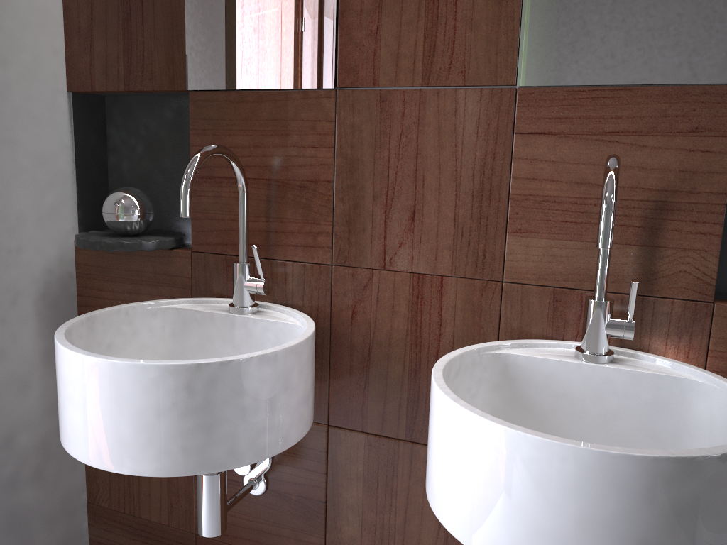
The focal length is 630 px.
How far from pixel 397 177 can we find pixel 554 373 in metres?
0.42

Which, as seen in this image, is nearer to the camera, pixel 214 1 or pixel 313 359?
pixel 313 359

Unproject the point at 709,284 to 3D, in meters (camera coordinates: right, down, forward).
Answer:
(0.52, 0.02, 0.95)

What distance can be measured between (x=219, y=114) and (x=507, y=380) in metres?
0.73

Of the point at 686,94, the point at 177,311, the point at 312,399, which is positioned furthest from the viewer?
the point at 177,311

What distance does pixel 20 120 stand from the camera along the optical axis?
4.09 feet

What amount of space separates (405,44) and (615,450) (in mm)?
729

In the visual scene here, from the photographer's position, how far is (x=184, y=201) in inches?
39.4

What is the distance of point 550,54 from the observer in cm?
97

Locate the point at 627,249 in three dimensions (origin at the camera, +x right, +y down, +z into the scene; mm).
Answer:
(411, -36, 981)

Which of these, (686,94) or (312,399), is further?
(312,399)

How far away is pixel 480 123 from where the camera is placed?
1034mm

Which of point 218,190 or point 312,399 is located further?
point 218,190

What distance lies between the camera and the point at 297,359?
3.20 feet

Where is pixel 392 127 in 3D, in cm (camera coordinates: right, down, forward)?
(5, -25, 109)

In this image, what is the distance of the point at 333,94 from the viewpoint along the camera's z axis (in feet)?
3.68

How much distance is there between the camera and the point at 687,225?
94 centimetres

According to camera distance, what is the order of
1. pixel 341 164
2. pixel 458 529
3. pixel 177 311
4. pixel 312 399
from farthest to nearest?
pixel 177 311 → pixel 341 164 → pixel 312 399 → pixel 458 529

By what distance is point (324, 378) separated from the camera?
1.22m

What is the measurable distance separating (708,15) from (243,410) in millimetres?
868

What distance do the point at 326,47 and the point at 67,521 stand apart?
1.21 m

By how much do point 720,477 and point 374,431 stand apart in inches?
25.8

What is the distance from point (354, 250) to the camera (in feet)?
3.78
